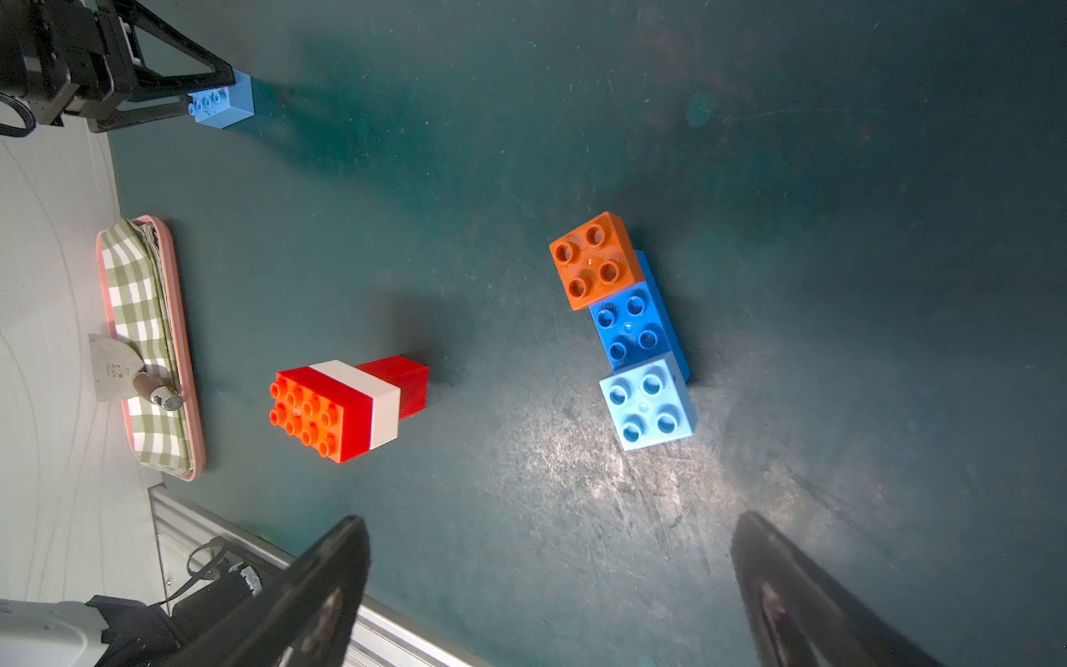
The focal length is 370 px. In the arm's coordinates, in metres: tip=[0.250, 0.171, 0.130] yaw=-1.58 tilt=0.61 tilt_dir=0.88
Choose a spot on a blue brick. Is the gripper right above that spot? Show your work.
Blue brick: at (646, 394)
Going straight down, the gripper lands at: (625, 438)
Error right in the picture ≈ 0.008 m
Error up in the picture ≈ 0.019 m
Picture right, in the arm's axes = (cos(yaw), sin(yaw)) = (cos(-1.58), sin(-1.58)) = (-0.009, -1.000)
Picture up, in the arm's axes = (-sin(yaw), cos(yaw)) = (1.000, -0.009)
Move = error right · picture right + error up · picture up = 0.008 · (-0.009, -1.000) + 0.019 · (1.000, -0.009) = (0.019, -0.008) m
New position = tip + move = (0.250, 0.171) + (0.019, -0.008) = (0.269, 0.163) m
Distance to move = √(0.019² + (-0.008)²) = 0.021 m
Lined up (within 0.02 m)? 0.021 ≥ 0.02, so no
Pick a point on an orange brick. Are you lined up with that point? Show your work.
Orange brick: at (594, 258)
Going straight down, the gripper lands at: (625, 438)
Error right in the picture ≈ -0.018 m
Error up in the picture ≈ 0.074 m
Picture right, in the arm's axes = (cos(yaw), sin(yaw)) = (cos(-1.58), sin(-1.58)) = (-0.009, -1.000)
Picture up, in the arm's axes = (-sin(yaw), cos(yaw)) = (1.000, -0.009)
Move = error right · picture right + error up · picture up = -0.018 · (-0.009, -1.000) + 0.074 · (1.000, -0.009) = (0.074, 0.017) m
New position = tip + move = (0.250, 0.171) + (0.074, 0.017) = (0.324, 0.188) m
Distance to move = √(0.074² + 0.017²) = 0.076 m
Lined up (within 0.02 m)? 0.076 ≥ 0.02, so no
